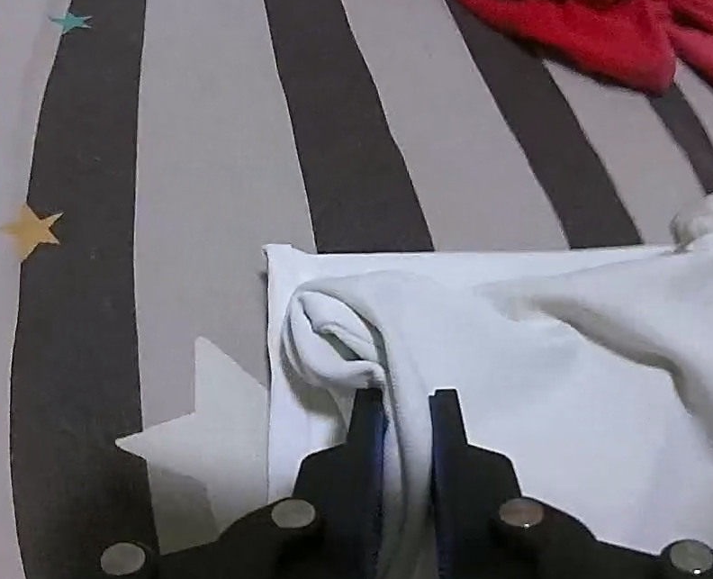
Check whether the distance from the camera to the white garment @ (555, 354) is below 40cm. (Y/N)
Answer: Y.
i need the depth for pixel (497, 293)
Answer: It's about 17.4cm away.
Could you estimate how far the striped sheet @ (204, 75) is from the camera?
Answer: I'd estimate 21.4cm.
